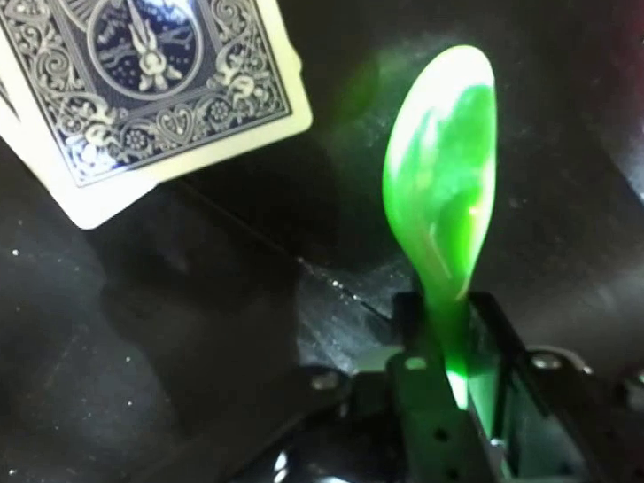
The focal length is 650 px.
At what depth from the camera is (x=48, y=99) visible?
14.4 centimetres

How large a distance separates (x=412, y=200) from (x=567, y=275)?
2.68 inches

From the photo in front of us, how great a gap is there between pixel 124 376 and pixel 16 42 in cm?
8.3

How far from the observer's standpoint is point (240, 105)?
0.155 m

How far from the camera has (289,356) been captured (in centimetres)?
17.9

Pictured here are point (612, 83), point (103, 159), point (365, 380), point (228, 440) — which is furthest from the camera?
point (612, 83)

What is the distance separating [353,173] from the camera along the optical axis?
0.169 meters

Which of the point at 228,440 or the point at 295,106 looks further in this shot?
the point at 295,106

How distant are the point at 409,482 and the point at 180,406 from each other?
0.100 meters

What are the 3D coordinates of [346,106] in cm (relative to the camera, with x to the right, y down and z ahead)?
(0.6, -3.4, 16.4)

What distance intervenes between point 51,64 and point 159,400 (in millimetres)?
87

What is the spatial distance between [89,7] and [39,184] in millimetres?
41

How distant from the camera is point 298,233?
170mm

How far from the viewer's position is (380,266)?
0.178 meters

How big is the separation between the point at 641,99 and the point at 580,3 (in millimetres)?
35

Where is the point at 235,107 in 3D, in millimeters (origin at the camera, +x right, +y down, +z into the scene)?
(-21, -32, 155)

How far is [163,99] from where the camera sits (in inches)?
5.92

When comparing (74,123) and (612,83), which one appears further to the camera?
(612,83)

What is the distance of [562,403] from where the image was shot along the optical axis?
0.107 m

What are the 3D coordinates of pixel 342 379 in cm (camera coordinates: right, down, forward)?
(0.4, 2.6, 12.0)

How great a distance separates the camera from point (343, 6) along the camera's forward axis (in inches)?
6.20

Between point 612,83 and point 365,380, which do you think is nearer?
point 365,380

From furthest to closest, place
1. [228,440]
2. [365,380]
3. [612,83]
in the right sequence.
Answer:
[612,83] → [365,380] → [228,440]
